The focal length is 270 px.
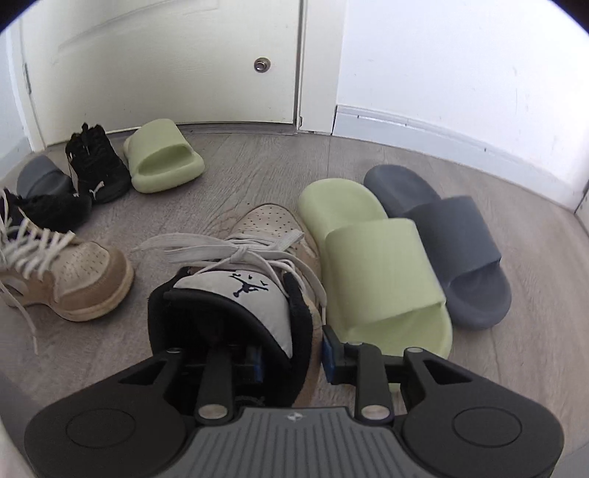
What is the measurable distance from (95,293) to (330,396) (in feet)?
0.660

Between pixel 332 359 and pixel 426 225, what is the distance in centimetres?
19.8

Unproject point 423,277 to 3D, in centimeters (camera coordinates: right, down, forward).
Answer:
(8.7, 0.9, 17.6)

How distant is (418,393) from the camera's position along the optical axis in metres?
0.065

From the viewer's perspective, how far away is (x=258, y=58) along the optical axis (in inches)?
15.10

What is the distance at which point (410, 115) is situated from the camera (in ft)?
1.417

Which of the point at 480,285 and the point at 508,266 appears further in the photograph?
the point at 508,266

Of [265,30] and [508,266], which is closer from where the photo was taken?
[508,266]

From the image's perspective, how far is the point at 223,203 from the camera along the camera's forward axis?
302 mm

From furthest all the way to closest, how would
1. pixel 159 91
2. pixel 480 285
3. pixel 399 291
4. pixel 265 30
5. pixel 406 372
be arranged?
pixel 159 91 > pixel 265 30 > pixel 480 285 > pixel 399 291 > pixel 406 372

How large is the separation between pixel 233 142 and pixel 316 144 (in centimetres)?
14.0

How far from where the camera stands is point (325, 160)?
38.7cm

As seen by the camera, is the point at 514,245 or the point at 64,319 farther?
the point at 514,245

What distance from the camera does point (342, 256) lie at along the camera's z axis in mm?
197

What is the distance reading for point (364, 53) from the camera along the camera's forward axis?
36.1cm

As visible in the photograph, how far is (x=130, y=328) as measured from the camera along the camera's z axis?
0.189 meters

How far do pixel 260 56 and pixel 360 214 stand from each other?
361 mm

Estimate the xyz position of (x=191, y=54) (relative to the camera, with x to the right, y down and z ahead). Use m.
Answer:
(-0.200, -0.398, 0.374)

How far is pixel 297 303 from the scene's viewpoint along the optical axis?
11.3cm

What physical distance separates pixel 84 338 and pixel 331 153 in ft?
1.332

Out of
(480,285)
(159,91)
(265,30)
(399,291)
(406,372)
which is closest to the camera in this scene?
(406,372)

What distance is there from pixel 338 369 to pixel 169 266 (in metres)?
0.199

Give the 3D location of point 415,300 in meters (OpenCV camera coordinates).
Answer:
(0.076, 0.023, 0.167)
